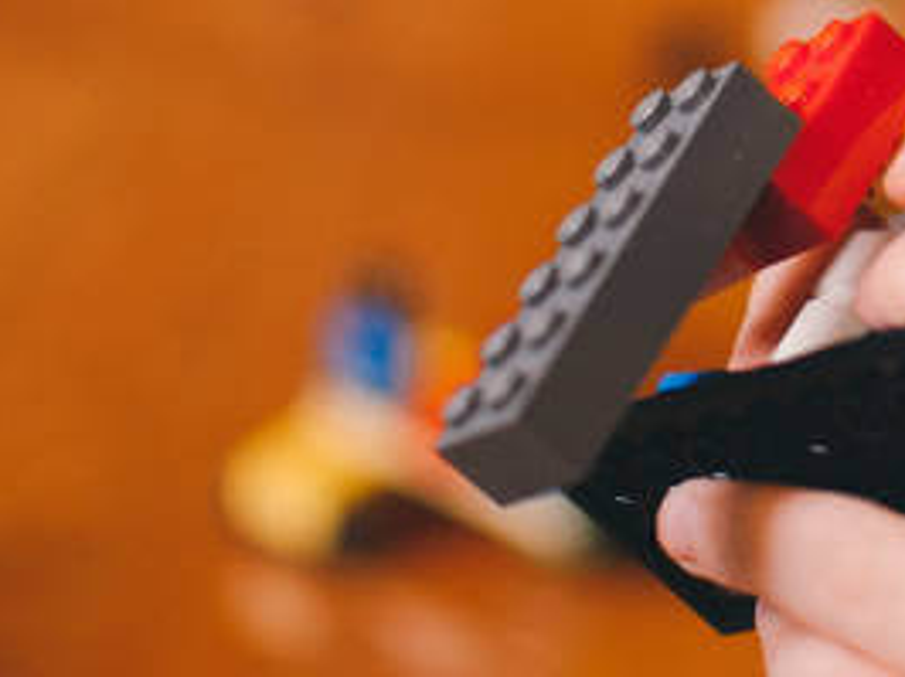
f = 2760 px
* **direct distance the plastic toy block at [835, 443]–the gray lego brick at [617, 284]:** 3.0cm.
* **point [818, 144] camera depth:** 26.3cm.
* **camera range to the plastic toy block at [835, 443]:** 26.2cm.
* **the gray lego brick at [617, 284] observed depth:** 24.4cm.
